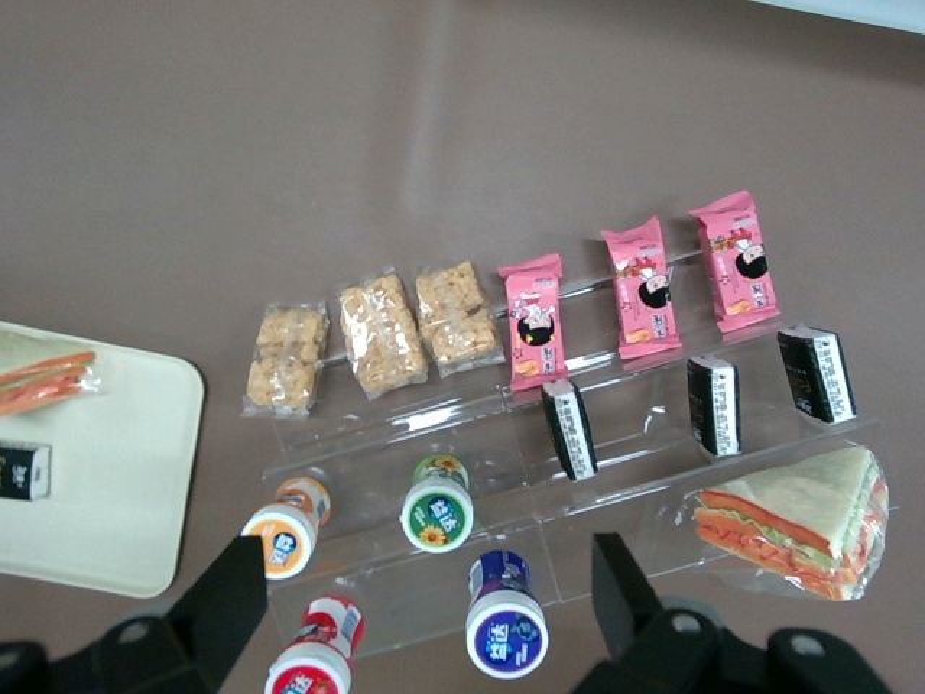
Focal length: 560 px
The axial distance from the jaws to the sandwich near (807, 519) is 20 centimetres.
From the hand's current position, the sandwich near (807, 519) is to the right.
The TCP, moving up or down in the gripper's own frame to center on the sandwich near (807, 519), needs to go 9 centimetres down.
